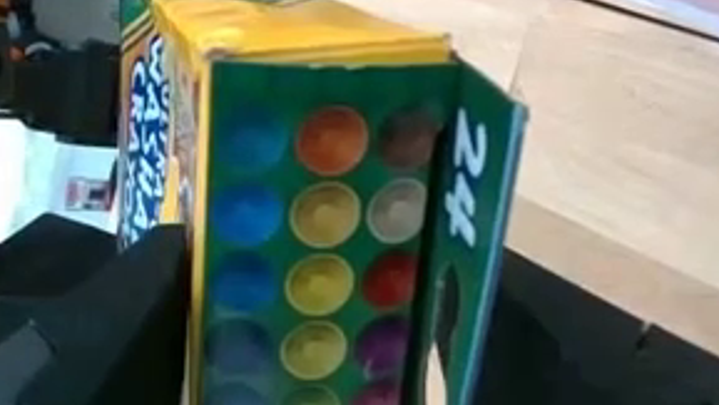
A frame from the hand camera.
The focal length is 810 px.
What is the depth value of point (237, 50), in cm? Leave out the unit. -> 7.7
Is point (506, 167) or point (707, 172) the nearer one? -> point (506, 167)
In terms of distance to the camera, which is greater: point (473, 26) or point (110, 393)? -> point (473, 26)
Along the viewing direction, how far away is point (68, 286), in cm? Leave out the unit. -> 18.0
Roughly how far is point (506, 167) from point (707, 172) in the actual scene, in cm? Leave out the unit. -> 32.5
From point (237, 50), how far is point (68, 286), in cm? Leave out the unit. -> 12.1
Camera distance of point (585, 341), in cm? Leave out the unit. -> 7.6
